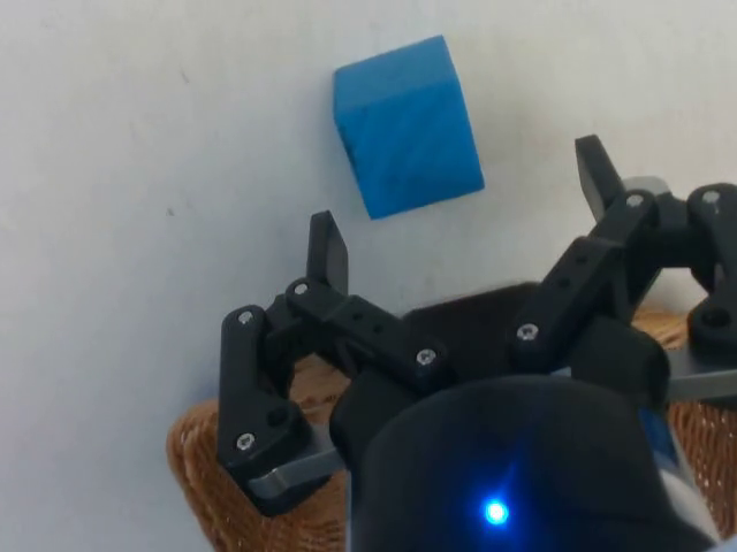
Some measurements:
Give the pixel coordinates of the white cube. I don't see the white cube anywhere in the frame.
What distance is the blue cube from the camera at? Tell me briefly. Approximately 26.1 cm.
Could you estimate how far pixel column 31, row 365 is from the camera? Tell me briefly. 40.1 cm, roughly.
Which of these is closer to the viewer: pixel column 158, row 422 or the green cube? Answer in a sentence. There isn't a green cube in this view.
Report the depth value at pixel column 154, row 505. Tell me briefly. Maybe 47.3 cm.
